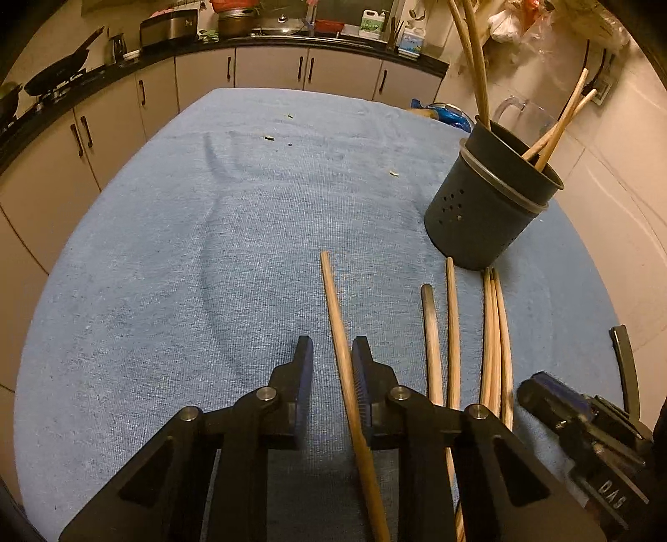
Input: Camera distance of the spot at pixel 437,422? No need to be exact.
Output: 6 centimetres
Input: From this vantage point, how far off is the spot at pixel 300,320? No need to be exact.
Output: 14 centimetres
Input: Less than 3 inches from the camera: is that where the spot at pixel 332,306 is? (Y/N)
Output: N
